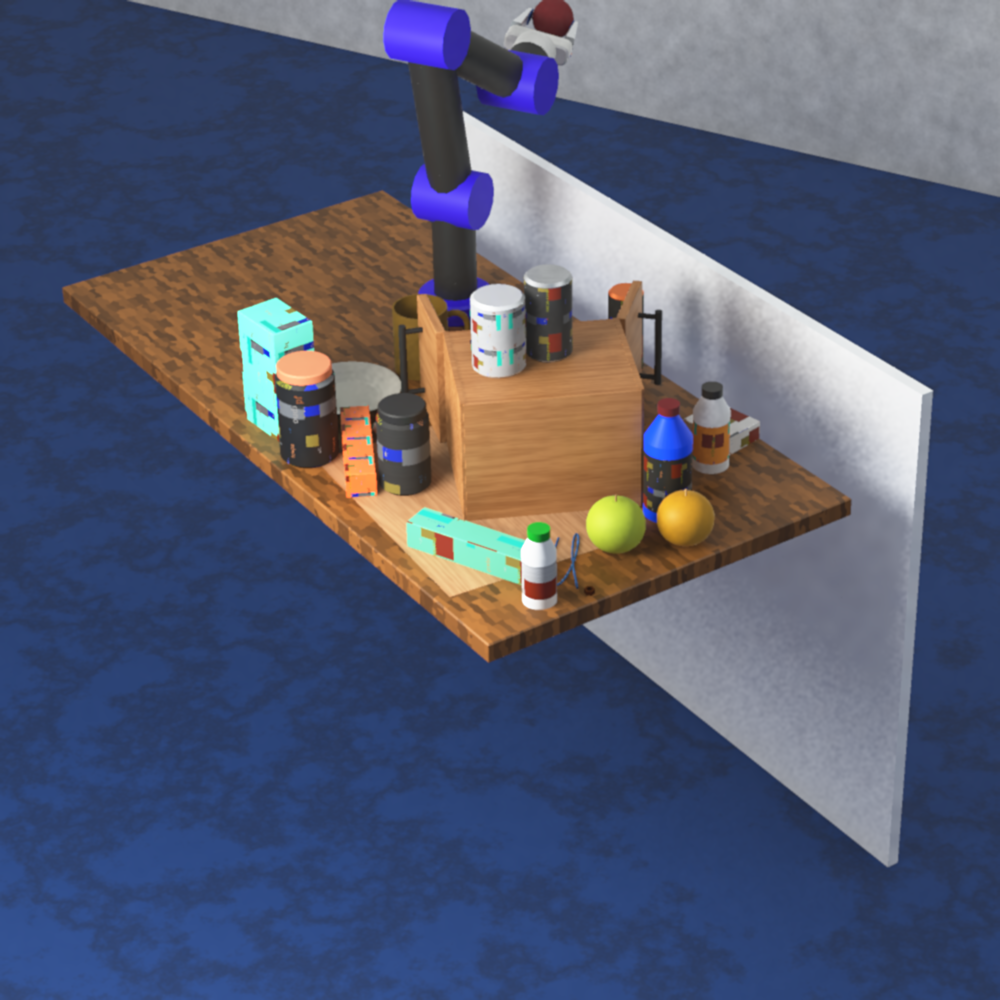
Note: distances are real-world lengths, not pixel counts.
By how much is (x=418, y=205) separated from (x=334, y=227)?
1.344 ft

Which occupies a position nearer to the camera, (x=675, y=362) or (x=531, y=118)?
(x=675, y=362)

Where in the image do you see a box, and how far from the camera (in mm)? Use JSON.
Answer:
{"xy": [466, 544], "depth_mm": 3584}

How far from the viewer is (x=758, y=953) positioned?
13.086 ft

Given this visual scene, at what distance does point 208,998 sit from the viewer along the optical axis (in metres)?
3.930

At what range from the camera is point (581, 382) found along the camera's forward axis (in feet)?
11.979

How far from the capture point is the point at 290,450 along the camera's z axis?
3.814m

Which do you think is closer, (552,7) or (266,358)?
(266,358)

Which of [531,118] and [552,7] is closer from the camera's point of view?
[552,7]

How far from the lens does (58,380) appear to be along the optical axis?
5.507 m

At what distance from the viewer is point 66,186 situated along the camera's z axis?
6.294 metres

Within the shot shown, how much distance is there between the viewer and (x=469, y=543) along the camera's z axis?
11.747 ft

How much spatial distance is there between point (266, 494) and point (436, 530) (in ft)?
5.085

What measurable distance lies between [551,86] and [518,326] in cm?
62.6

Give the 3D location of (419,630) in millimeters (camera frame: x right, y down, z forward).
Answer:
(-141, 229, 4719)

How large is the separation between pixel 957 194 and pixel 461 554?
2.893m

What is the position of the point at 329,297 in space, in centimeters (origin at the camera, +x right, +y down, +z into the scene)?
(-27.1, -32.2, 427.2)

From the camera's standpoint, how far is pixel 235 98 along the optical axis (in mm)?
6709
